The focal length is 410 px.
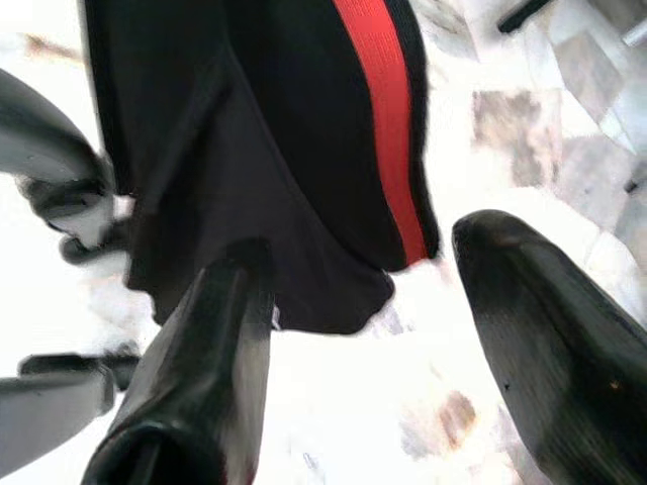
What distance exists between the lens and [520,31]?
1.254 m

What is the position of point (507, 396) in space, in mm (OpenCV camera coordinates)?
(35, 30, 76)

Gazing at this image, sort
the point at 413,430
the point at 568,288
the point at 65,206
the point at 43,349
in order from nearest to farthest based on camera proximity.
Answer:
the point at 568,288, the point at 65,206, the point at 43,349, the point at 413,430

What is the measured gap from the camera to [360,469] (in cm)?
85.0

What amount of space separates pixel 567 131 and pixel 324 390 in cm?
102.9

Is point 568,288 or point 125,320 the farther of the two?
point 125,320

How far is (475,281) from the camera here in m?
0.088

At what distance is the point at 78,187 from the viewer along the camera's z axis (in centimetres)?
43.3

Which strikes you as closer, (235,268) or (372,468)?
(235,268)

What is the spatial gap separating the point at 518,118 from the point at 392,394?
84.3 cm

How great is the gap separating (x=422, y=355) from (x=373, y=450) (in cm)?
22.9

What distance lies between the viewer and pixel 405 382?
0.913 m

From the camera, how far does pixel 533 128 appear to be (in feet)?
3.870

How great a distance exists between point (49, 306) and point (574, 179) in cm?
133.9

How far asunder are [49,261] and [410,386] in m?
0.781

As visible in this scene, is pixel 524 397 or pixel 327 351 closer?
pixel 524 397

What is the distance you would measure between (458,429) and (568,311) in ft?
3.272

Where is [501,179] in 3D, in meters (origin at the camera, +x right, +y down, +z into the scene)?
(0.484, -0.154, 1.105)

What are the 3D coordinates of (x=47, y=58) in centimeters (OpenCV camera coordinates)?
(-58.2, -37.6, 86.2)

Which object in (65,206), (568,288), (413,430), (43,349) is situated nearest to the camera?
(568,288)

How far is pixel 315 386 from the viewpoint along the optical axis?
2.826ft

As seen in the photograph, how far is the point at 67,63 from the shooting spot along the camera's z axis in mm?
870

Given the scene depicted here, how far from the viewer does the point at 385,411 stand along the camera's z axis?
88.8 cm
